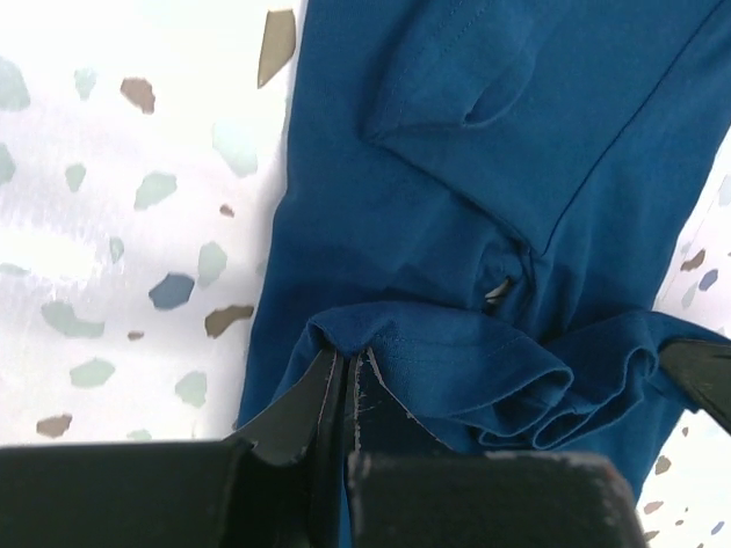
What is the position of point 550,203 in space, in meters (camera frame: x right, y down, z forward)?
(0.081, -0.031, 0.196)

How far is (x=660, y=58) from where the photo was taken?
19.4 cm

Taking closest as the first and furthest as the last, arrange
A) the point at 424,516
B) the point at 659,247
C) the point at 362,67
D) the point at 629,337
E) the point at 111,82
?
the point at 424,516 → the point at 111,82 → the point at 362,67 → the point at 629,337 → the point at 659,247

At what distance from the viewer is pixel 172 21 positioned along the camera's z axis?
0.449ft

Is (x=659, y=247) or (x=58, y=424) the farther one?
(x=659, y=247)

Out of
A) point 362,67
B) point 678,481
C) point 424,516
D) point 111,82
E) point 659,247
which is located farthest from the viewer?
point 678,481

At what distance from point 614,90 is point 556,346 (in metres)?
0.114

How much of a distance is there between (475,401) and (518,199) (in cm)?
8.7

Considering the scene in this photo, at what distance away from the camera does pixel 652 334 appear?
18.8cm

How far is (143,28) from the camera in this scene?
13.5cm

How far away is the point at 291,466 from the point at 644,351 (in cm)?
18.2

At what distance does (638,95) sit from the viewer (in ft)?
0.644

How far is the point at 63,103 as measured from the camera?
134mm

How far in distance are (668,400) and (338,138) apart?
19.3 cm

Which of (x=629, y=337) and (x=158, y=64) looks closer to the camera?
(x=158, y=64)

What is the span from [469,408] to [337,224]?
81 millimetres

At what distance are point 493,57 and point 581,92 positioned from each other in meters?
0.051

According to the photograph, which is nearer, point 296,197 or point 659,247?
point 296,197

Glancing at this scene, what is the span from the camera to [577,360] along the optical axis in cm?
18.9

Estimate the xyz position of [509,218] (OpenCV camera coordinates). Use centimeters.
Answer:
(6.1, -2.3, 18.9)

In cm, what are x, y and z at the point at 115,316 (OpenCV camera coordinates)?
(-8.7, 1.5, 15.7)

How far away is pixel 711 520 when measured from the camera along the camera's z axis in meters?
0.363

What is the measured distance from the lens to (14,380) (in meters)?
0.152
